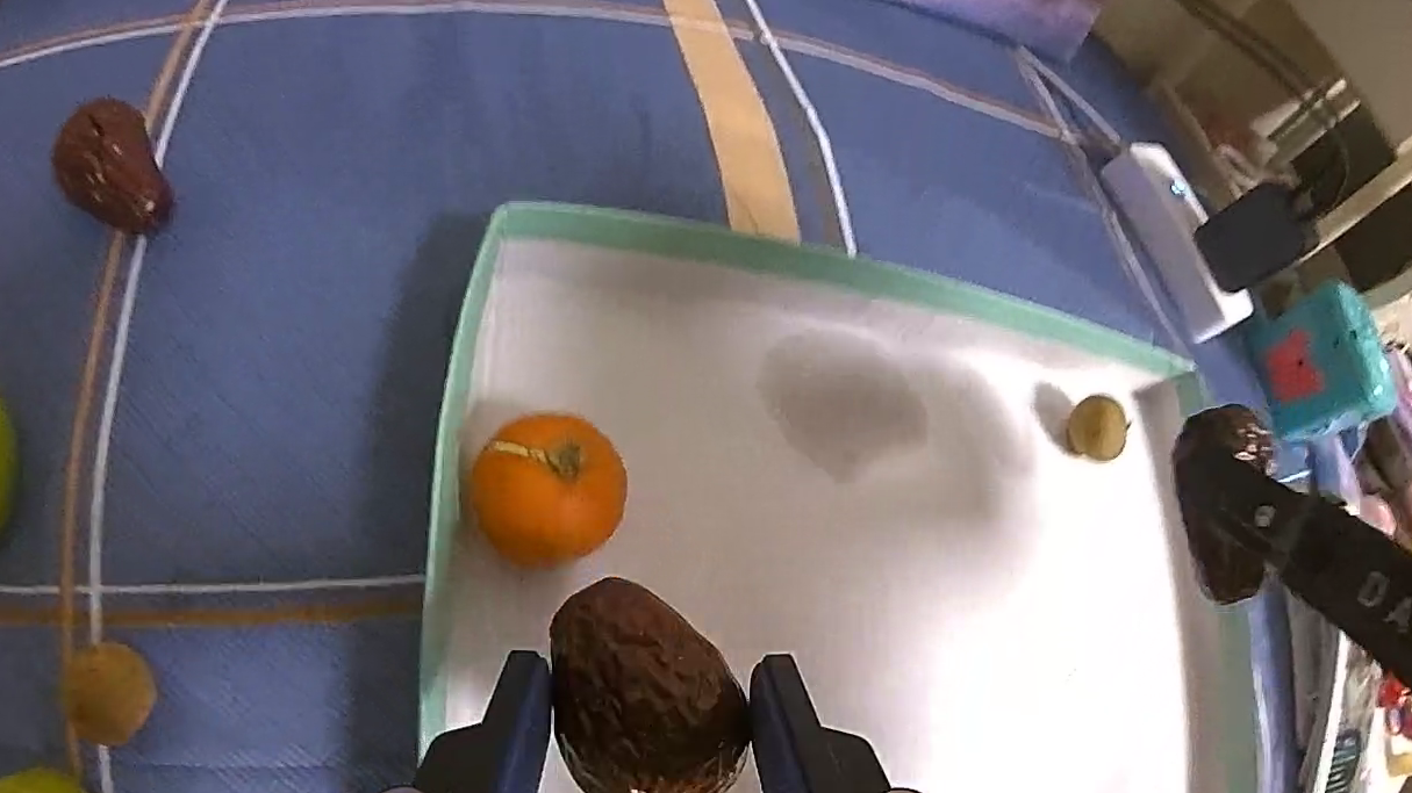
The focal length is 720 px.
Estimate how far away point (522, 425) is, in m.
0.158
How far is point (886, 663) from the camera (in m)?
0.191
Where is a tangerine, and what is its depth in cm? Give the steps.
Pixel: (550, 485)
Endpoints: (490, 547), (603, 434)
Span in the image = sqrt((603 - 490)**2 + (547 - 434)**2) = 160 px
Actual span ~ 3.6 cm
Depth = focal length * actual span / span in the image = 720 * 3.6 / 160 = 16.2 cm
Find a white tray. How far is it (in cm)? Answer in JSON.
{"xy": [445, 478], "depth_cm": 15.1}
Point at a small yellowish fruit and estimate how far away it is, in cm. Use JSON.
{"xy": [1094, 426], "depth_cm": 22.2}
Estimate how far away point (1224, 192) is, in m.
0.385
